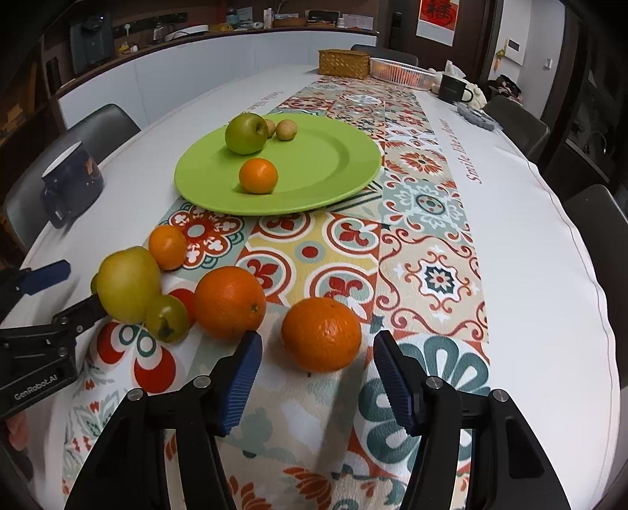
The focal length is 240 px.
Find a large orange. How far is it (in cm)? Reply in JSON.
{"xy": [321, 333], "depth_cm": 10.7}
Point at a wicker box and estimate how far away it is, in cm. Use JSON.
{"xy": [334, 62], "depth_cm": 57.4}
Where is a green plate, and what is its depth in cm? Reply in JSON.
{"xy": [330, 160], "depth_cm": 24.1}
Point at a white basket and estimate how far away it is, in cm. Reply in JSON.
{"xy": [391, 71], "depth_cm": 58.4}
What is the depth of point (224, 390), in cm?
7.3
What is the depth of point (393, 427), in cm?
10.9
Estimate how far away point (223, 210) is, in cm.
16.8
